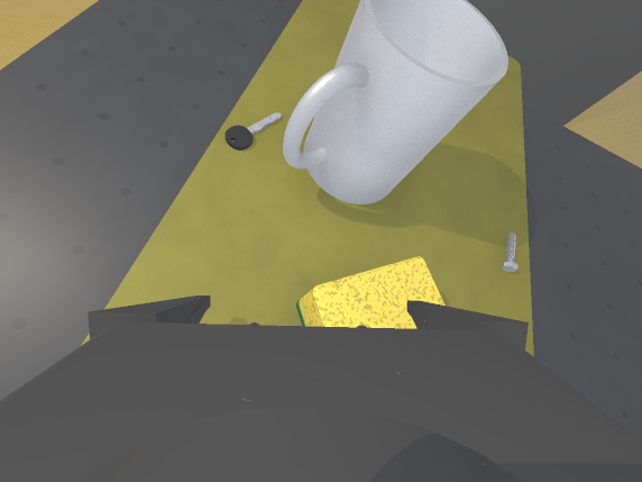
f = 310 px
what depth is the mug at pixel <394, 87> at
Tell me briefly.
Roughly 14.2 cm.
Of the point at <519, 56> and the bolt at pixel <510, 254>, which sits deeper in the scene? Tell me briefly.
Probably the point at <519, 56>.
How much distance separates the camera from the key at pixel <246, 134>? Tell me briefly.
About 22.0 cm from the camera.
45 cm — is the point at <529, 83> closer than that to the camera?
no
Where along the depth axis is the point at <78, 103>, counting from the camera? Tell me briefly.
Approximately 19.4 cm.
